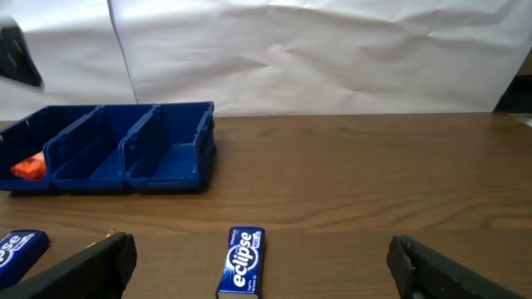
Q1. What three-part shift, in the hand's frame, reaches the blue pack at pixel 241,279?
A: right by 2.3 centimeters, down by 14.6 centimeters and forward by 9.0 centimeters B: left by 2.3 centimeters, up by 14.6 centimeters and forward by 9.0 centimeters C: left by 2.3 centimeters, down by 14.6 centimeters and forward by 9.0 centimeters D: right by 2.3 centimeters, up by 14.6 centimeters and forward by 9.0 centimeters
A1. C: left by 2.3 centimeters, down by 14.6 centimeters and forward by 9.0 centimeters

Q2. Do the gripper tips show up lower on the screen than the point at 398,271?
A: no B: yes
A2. A: no

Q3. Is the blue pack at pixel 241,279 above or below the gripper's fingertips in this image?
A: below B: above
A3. A: below

